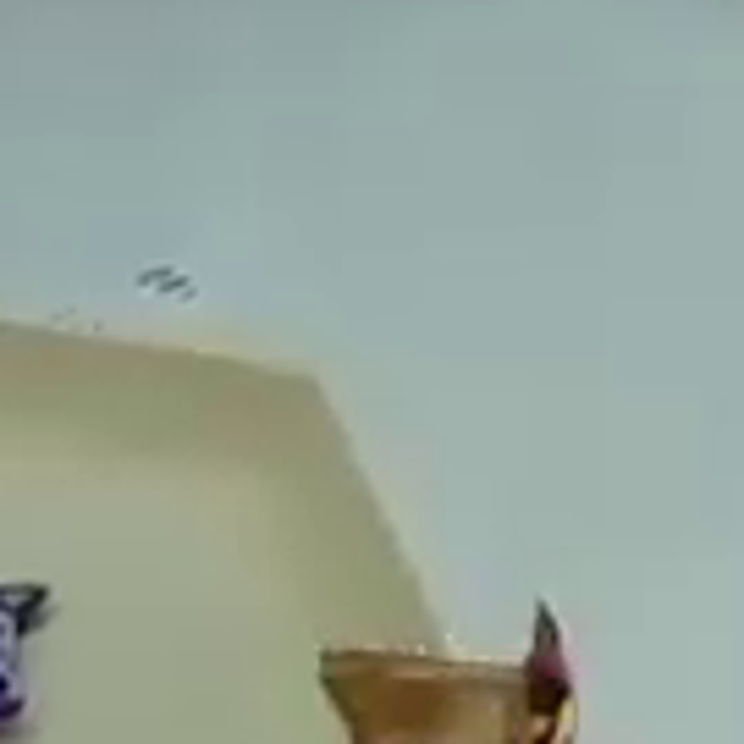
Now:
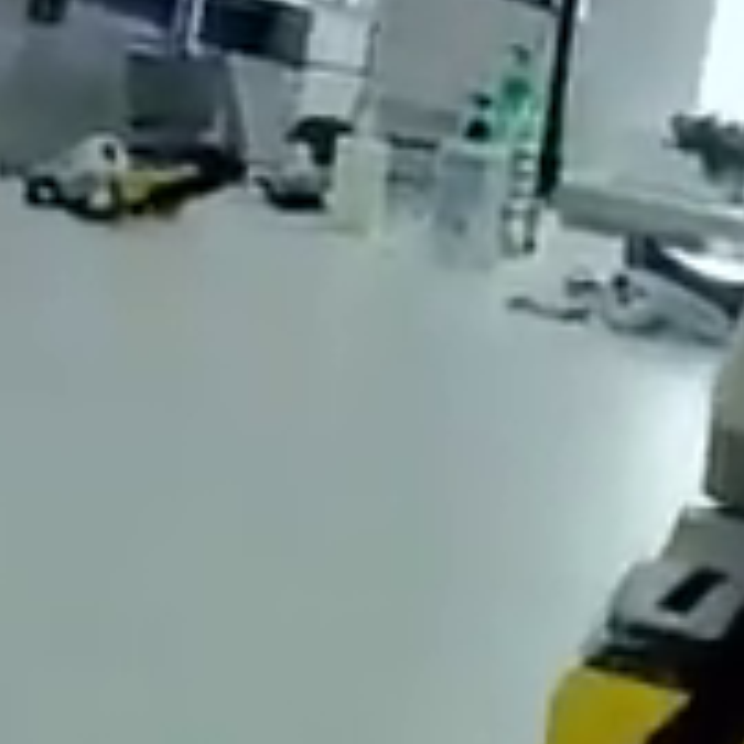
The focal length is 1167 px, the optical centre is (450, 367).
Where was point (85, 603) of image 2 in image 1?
out of view
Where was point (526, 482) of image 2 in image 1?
out of view
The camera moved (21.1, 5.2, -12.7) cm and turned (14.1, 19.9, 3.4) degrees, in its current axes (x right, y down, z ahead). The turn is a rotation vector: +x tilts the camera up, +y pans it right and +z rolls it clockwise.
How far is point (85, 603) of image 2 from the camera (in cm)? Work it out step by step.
Same point in image 1: out of view, so can't triangulate
Estimated depth ≈ 37.3 cm
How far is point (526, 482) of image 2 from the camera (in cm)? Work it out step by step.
Same point in image 1: out of view, so can't triangulate
Estimated depth ≈ 57.2 cm
